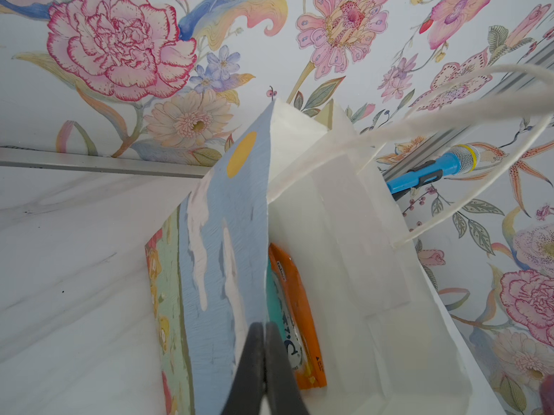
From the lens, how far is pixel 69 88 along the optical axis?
28.9 cm

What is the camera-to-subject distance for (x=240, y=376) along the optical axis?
6.9 centimetres

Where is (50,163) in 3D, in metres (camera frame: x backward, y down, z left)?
(-0.328, -0.059, 0.327)

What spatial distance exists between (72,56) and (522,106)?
0.402 m

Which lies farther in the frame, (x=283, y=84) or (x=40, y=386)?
(x=283, y=84)

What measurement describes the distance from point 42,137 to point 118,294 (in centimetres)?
24.2

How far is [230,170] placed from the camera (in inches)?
4.95

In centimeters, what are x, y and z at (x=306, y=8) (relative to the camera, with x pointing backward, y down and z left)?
(-32.1, -25.1, -4.0)

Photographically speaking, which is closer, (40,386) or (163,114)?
(40,386)

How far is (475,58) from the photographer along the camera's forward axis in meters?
0.501

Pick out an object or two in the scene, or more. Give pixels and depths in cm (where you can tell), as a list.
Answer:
- bag [333, 253]
- blue microphone [436, 169]: 44.1 cm
- orange packet [299, 307]

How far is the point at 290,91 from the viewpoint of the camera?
0.426 m

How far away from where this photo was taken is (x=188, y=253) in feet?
0.568

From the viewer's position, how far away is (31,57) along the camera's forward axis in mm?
251

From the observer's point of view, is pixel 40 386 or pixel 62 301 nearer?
pixel 40 386

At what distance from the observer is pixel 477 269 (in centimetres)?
65.2

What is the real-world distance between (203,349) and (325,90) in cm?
43.9

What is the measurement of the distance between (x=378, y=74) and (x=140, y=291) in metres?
0.523
